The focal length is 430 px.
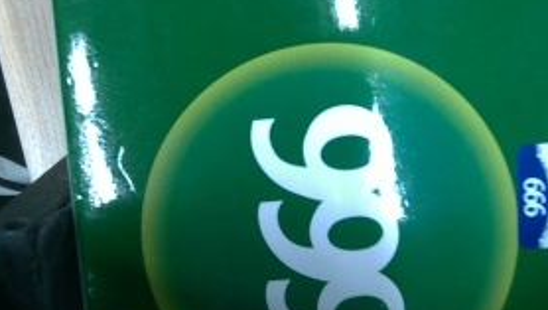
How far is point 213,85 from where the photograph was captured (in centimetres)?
6.2

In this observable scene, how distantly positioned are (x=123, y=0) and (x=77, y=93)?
15 mm

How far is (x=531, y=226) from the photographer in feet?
0.21

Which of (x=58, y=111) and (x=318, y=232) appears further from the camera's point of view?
(x=58, y=111)

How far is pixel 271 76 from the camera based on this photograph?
6.2 cm

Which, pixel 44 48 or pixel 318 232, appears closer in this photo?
pixel 318 232

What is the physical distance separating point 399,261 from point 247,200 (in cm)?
2.4

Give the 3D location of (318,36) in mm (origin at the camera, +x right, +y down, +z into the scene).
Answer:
(6, -17, 61)

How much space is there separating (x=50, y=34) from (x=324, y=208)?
11.6cm

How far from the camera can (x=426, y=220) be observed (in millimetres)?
63

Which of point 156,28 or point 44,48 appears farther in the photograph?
point 44,48

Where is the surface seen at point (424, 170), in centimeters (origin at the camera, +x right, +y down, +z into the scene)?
(2.2, 0.2, 6.3)

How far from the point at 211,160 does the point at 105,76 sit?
2.0 cm

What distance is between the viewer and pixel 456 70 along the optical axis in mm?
61

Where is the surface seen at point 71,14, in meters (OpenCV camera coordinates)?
(-0.030, -0.021, 0.062)

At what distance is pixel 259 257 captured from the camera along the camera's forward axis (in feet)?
0.21

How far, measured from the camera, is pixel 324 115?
62 millimetres

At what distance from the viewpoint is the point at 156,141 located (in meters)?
0.06

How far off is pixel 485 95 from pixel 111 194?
0.185 ft

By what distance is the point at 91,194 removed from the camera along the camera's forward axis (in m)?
0.06
